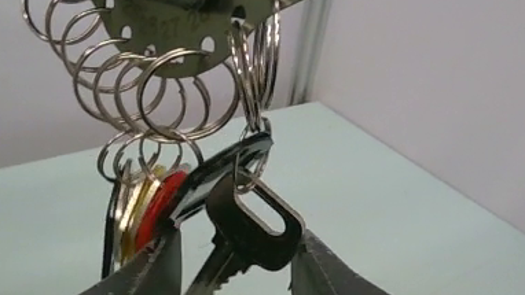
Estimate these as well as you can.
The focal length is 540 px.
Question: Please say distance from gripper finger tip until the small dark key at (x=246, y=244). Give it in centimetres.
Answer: around 0.6cm

